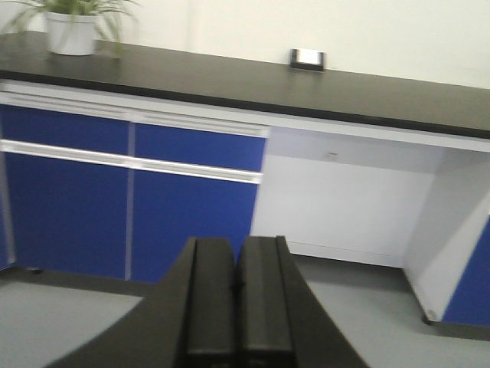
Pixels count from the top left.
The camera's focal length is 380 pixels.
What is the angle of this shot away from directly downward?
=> Approximately 62 degrees.
